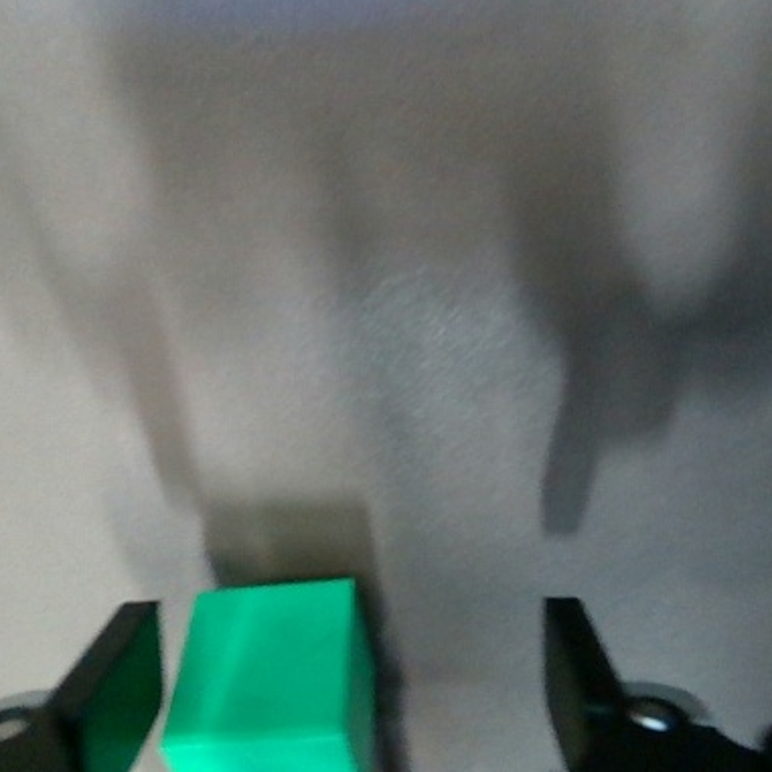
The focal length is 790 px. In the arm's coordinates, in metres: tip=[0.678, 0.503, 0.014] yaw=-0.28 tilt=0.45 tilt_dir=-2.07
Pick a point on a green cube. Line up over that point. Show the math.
Green cube: pixel (268, 700)
Where the gripper would land: (352, 622)
Offset right in the image ≈ -0.014 m
Offset up in the image ≈ 0.000 m
Image right, in the arm's axes = (cos(yaw), sin(yaw)) = (cos(-0.28), sin(-0.28)) = (0.961, -0.276)
Image up, in the arm's axes = (-sin(yaw), cos(yaw)) = (0.276, 0.961)
Move = offset right × image right + offset up × image up = -0.014 × (0.961, -0.276) + 0.000 × (0.276, 0.961) = (-0.013, 0.004) m
Goal = tip + move = (0.678, 0.503) + (-0.013, 0.004) = (0.665, 0.507) m
Distance to move = √((-0.013)² + 0.004²) = 0.014 m
Lined up before moving (within 0.02 m)? 0.014 < 0.02, so yes
